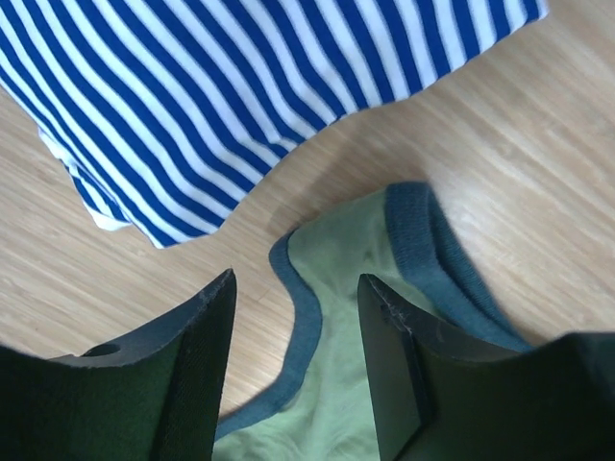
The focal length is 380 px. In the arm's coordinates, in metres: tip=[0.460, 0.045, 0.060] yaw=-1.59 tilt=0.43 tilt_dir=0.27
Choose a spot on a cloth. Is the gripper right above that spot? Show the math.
Cloth: at (167, 103)
Where the gripper would land: (310, 233)
Error right in the image ≈ -0.048 m
Error up in the image ≈ 0.064 m
Image right, in the arm's axes = (cos(yaw), sin(yaw)) = (cos(-1.59), sin(-1.59)) = (-0.019, -1.000)
Image up, in the arm's axes = (-sin(yaw), cos(yaw)) = (1.000, -0.019)
Move = error right × image right + error up × image up = -0.048 × (-0.019, -1.000) + 0.064 × (1.000, -0.019) = (0.065, 0.047) m
Goal = tip + move = (0.460, 0.045) + (0.065, 0.047) = (0.525, 0.092) m
Distance to move = √(0.065² + 0.047²) = 0.080 m
Lined up (within 0.02 m)? 0.080 ≥ 0.02, so no
